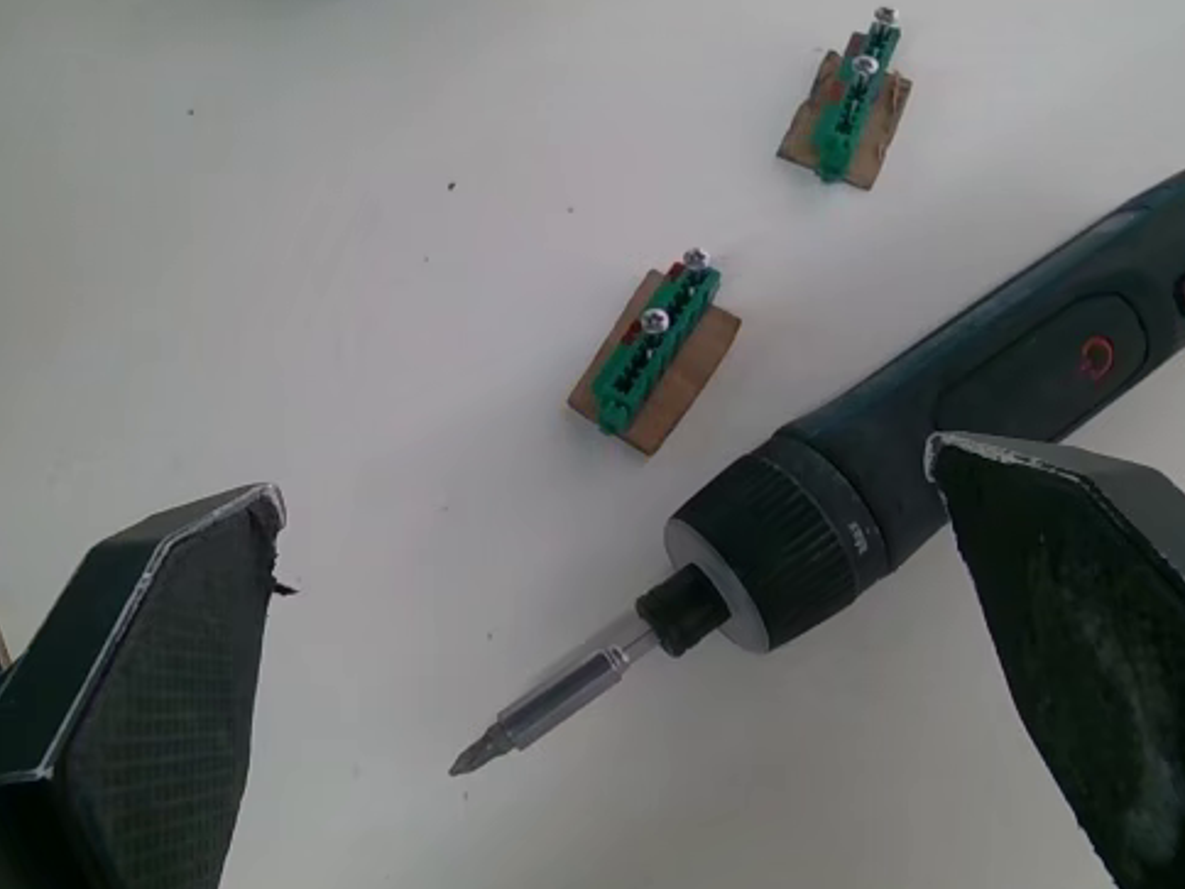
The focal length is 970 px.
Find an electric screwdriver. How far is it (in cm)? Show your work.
Location: (816, 515)
Opposite edges: (816, 409), (917, 545)
Size in pixels = sqrt((917 - 816)^2 + (545 - 409)^2) = 169 px
Physical size ≈ 3.3 cm
Distance = focal length * physical size / size in pixels = 970 * 3.3 / 169 = 18.9 cm
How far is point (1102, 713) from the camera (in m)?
0.07
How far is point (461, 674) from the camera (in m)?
0.21
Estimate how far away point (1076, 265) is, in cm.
20.9
